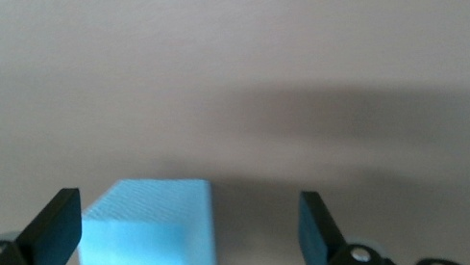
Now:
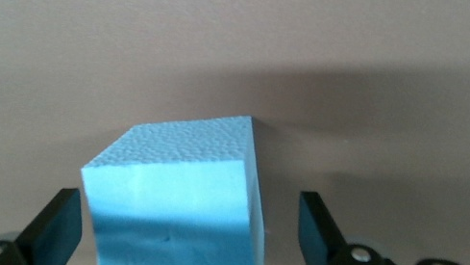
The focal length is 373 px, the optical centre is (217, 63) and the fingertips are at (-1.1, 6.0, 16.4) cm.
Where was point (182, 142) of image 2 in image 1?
[150, 202]
